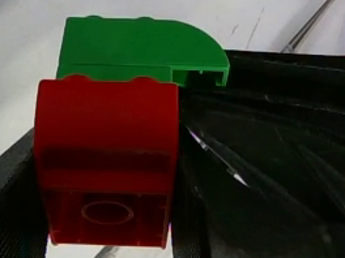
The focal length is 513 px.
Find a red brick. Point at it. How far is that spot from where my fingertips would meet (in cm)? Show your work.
Where the fingertips would meet: pixel (109, 129), depth: about 14.9 cm
Red brick: pixel (106, 163), depth: about 11.4 cm
Forward = object depth - fingertip depth = 11.4 - 14.9 = -3.5 cm
Right of the fingertips: about 0.1 cm
Down from the fingertips: about 0.3 cm
Straight-line distance = sqrt(forward^2 + right^2 + down^2) = sqrt((-3.5)^2 + 0.1^2 + 0.3^2) = 3.5 cm
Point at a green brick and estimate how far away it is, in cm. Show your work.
Pixel: (137, 52)
Edge pixels: (61, 44), (226, 56)
Size in the image = sqrt((226 - 61)^2 + (56 - 44)^2) = 165 px
Real size: about 4.6 cm
Depth = focal length * real size / size in the image = 513 * 4.6 / 165 = 14.3 cm
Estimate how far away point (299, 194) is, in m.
0.144
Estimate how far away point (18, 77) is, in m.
0.235
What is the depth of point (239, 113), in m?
0.140
